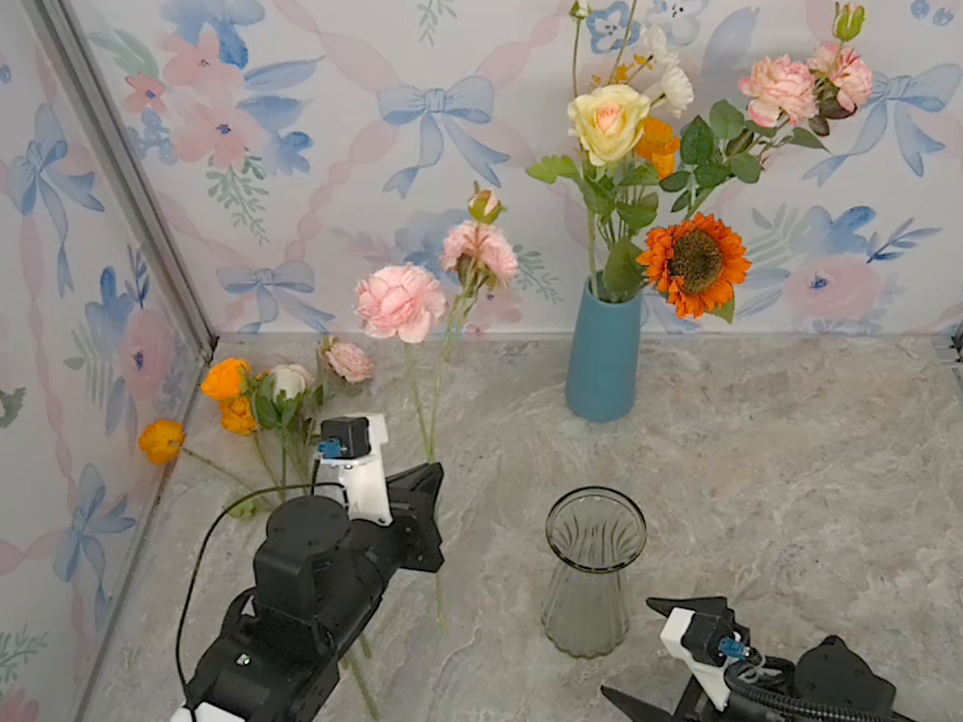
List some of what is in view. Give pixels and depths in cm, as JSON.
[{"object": "orange ranunculus flower bunch", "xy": [226, 382], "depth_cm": 111.6}, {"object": "teal ceramic vase", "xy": [603, 357], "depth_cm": 109.0}, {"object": "clear glass vase", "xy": [586, 596], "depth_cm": 90.9}, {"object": "pink rose flower stem", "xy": [360, 367], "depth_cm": 114.7}]
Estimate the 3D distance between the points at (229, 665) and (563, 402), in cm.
68.2
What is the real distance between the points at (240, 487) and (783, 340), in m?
0.828
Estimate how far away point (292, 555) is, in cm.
53.8
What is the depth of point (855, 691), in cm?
58.6
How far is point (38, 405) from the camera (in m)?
0.866
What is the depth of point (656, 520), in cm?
103.4
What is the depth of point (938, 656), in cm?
91.9
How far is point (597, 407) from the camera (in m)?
1.154
